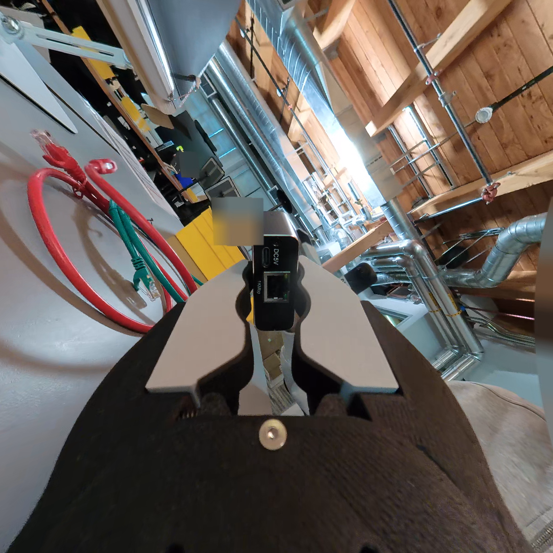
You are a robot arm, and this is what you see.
Camera-to-pixel (447,63) range?
a: 2.03 metres b: 1.29 metres
a
From where this photo was taken, how far away is pixel (271,251)?
a: 0.21 metres b: 0.11 metres
b
distance from camera to pixel (277,74)?
a: 4.30 metres b: 2.40 metres c: 7.72 metres d: 1.34 metres
a
Can you tell how far pixel (184,441) is from the camera?
0.05 metres
Taking depth into account, what's the distance between pixel (184,441) and pixel (271,251)?
a: 0.13 metres b: 0.08 metres
b
Pixel (442,335) is further than pixel (544,134) by how much?
a: 1.10 metres b: 0.72 metres
a
Could you check if pixel (133,92) is closer to the camera than 1 metre?
a: Yes b: No
b
